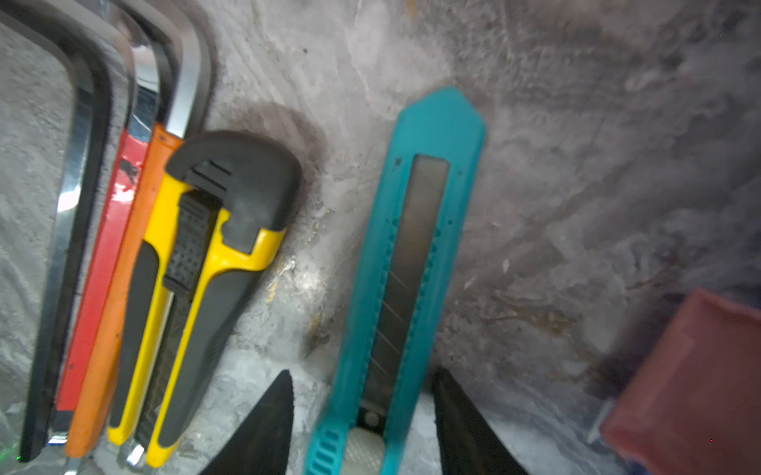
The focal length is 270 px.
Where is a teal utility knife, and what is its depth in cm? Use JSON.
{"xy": [440, 132], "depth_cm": 7.5}
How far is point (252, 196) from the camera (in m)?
0.074
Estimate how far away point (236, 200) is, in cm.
7.5
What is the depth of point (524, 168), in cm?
7.6
